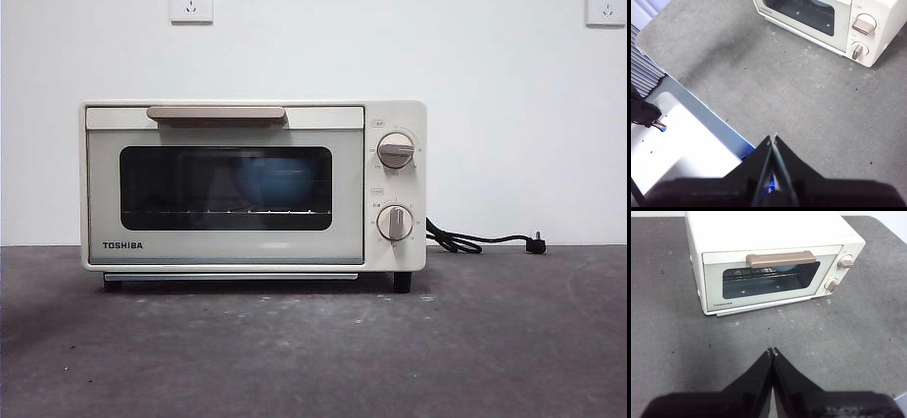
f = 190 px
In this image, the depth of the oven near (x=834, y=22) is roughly 15.9 in.
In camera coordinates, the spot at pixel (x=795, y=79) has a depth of 20.0 in.
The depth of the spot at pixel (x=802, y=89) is 19.4 in.
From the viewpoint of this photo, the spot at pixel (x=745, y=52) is 23.0 in away.
